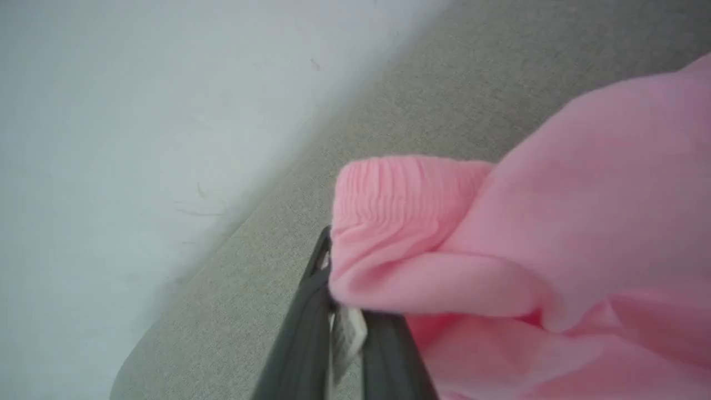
> How far off is the spot at pixel (88, 263) from the spot at pixel (323, 19)? In inches, please. Format: JSON
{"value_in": 16.5}
> camera to the spot at pixel (323, 19) distance pls
In inches, please. Format: JSON
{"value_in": 11.6}
> Which is farther from the spot the photo was taken from, the spot at pixel (107, 137) or the spot at pixel (111, 223)? Format: JSON
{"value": "spot at pixel (111, 223)"}
